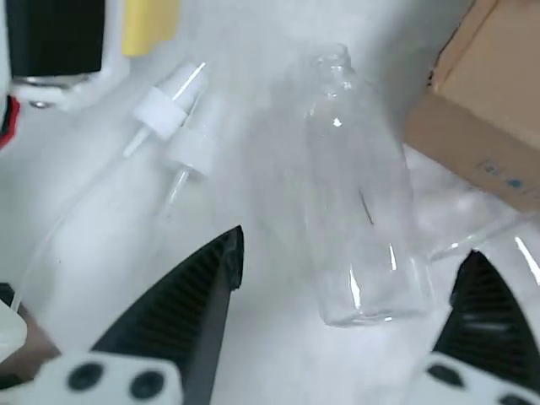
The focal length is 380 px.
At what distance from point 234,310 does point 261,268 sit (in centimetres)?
2.4

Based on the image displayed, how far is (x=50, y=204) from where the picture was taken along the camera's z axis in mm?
215

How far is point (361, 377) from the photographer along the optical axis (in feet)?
0.56

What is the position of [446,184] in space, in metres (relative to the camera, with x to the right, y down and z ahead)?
(0.080, -0.009, 0.182)

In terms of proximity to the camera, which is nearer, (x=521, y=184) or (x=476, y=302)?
(x=476, y=302)

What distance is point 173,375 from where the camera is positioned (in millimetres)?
73

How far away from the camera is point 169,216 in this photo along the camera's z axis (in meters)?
0.20

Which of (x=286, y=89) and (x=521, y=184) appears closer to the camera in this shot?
(x=521, y=184)

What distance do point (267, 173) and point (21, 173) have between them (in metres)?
0.15

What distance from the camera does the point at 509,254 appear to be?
17.0 centimetres

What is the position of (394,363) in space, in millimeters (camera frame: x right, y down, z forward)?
(51, 71, 169)

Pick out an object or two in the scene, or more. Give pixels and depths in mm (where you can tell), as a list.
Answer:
- box (489,101)
- uncapped bottle (363,219): 185 mm

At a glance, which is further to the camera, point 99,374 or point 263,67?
point 263,67

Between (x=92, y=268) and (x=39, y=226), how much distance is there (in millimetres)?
43

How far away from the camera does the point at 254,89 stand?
211 mm

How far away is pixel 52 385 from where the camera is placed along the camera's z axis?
0.227ft

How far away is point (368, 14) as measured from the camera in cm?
20.9
